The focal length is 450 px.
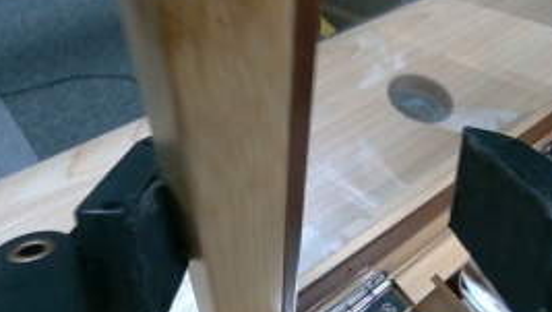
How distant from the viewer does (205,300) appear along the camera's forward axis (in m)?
0.10

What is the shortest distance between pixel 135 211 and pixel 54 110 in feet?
3.89

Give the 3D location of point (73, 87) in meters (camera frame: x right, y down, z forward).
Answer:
(-0.520, -0.175, 1.180)

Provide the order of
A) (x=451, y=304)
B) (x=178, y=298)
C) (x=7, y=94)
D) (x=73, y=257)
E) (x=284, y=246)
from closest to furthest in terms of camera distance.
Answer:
1. (x=73, y=257)
2. (x=284, y=246)
3. (x=451, y=304)
4. (x=178, y=298)
5. (x=7, y=94)

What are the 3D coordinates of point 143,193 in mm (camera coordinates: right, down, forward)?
(-23, 6, 78)

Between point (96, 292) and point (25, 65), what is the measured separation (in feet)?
4.34

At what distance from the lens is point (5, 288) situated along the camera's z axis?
6.3cm

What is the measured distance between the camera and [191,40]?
0.06m

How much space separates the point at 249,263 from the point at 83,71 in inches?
49.68

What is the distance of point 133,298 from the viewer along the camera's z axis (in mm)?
74

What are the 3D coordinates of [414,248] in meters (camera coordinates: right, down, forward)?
(0.051, 0.034, 0.163)

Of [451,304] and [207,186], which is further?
[451,304]

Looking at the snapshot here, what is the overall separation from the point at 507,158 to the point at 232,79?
0.189 feet

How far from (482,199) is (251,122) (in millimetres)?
52

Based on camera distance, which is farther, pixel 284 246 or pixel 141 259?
pixel 284 246

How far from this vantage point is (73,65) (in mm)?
1231

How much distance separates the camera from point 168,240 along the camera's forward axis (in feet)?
0.27

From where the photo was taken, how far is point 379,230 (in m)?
0.15

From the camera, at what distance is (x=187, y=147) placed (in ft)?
0.22

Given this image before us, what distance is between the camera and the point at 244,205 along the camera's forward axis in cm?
8.1

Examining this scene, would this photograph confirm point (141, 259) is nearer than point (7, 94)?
Yes

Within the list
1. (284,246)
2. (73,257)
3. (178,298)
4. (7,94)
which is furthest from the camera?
(7,94)
